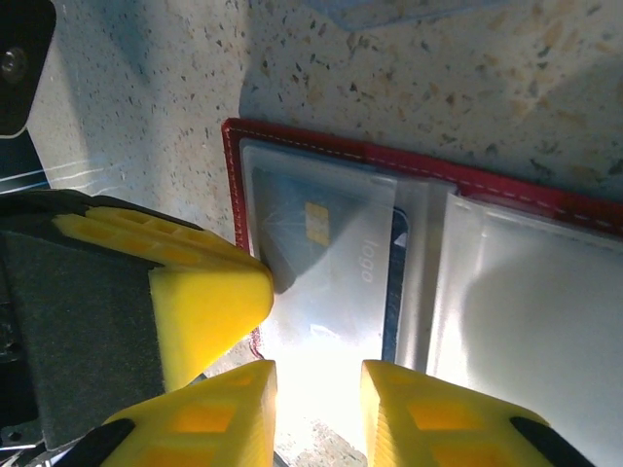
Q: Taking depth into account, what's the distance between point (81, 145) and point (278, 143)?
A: Approximately 26.1 cm.
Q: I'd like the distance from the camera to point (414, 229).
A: 7.8 cm, roughly.
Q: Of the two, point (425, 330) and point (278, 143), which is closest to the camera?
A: It looks like point (425, 330) is nearer.
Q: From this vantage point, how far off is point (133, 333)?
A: Depth: 9.6 cm.
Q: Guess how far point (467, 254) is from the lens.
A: It's roughly 7.2 cm from the lens.
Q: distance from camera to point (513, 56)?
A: Its depth is about 6.2 cm.
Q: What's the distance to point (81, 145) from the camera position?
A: Depth: 30.0 cm.
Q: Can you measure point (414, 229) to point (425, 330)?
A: About 2.5 cm apart.
